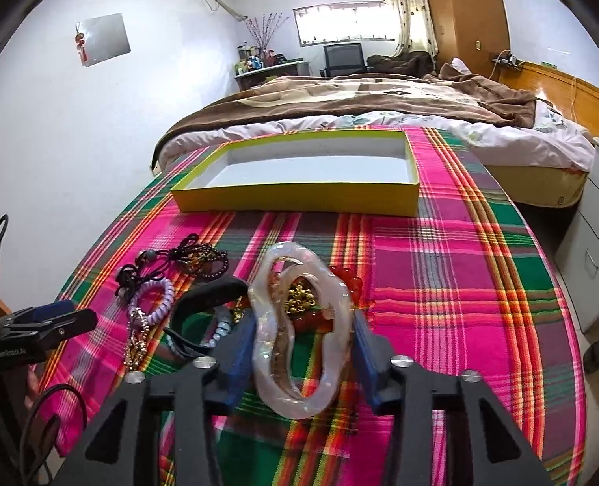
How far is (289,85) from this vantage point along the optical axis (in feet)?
3.791

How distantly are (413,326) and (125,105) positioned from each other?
178.6cm

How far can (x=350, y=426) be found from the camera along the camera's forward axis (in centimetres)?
9.3

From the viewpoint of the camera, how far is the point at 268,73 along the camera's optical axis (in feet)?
7.252

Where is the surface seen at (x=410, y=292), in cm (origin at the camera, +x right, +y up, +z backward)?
(7.4, -3.2, -14.7)

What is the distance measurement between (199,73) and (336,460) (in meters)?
2.468

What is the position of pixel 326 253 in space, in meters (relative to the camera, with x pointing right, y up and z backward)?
(0.021, -0.008, -0.189)

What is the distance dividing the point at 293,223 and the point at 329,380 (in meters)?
0.153

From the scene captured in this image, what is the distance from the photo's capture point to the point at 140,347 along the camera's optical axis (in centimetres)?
14.3

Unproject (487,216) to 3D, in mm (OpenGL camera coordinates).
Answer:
(183, 29, -183)

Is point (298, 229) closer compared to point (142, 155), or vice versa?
point (298, 229)

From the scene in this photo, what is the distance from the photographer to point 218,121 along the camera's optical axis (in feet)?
2.613

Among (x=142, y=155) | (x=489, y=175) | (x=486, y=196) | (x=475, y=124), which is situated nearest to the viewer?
(x=486, y=196)

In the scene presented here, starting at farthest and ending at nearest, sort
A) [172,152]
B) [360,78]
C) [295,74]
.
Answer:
[295,74] → [360,78] → [172,152]

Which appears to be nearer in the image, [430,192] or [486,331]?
[486,331]

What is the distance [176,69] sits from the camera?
140.0 centimetres

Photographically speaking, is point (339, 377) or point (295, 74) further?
point (295, 74)

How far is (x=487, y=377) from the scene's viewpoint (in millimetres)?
90

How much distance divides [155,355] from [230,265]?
98 mm

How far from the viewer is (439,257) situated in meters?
0.163

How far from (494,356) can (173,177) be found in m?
0.514

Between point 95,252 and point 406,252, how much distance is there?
1.355 ft

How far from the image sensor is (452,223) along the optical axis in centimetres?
18.6
